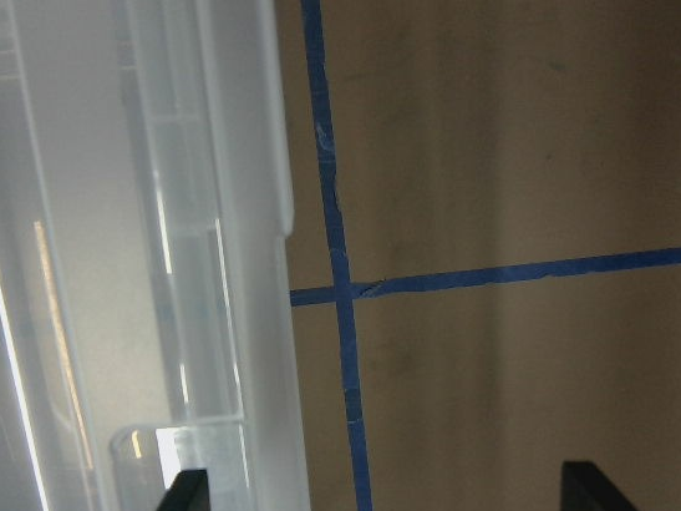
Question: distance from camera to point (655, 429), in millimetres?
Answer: 370

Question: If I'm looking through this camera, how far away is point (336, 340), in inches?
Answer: 13.7

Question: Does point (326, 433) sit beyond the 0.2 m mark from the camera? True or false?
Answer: true

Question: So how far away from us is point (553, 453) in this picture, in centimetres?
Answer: 37.1

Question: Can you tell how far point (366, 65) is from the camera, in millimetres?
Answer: 314

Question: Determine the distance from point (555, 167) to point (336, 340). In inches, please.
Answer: 6.4

